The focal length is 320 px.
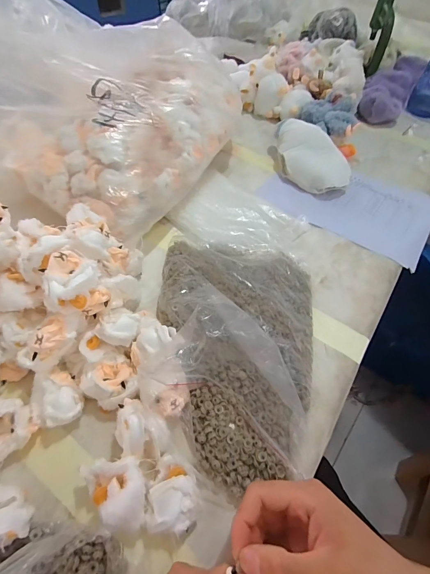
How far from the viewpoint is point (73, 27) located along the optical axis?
53.8cm

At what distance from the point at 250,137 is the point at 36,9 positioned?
1.434 feet

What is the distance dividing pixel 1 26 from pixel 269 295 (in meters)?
0.533

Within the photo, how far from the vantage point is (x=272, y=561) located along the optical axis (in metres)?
0.219

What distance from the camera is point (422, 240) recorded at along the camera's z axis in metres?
0.558

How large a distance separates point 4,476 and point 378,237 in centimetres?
60.8

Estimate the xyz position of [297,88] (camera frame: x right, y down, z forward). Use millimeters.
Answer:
(198, -476, 765)

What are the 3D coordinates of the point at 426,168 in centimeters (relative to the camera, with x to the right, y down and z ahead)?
(45.0, -25.3, 68.0)

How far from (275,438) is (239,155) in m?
0.560

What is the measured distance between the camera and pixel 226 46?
0.900 meters

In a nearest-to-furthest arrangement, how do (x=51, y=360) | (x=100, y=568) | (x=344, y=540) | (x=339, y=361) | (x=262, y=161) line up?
(x=344, y=540), (x=100, y=568), (x=51, y=360), (x=339, y=361), (x=262, y=161)

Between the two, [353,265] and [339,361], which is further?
[353,265]

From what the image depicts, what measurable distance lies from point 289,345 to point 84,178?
0.359 m

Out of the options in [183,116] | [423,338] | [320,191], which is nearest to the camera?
[183,116]

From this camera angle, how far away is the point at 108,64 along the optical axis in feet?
1.740

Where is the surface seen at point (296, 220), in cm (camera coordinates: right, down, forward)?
(14.0, -11.3, 54.4)

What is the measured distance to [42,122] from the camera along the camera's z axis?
58.6 cm

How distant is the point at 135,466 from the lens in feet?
0.923

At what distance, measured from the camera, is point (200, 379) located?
36.2 centimetres

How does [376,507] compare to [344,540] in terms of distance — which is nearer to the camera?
[344,540]

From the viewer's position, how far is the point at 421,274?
0.780 meters

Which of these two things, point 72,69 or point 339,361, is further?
point 72,69

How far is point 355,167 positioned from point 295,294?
0.405 m
